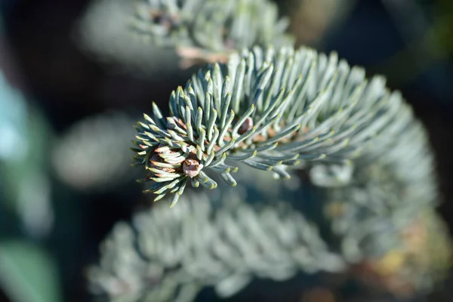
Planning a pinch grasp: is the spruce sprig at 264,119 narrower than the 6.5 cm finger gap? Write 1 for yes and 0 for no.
1

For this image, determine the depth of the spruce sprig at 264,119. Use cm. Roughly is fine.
18 cm.

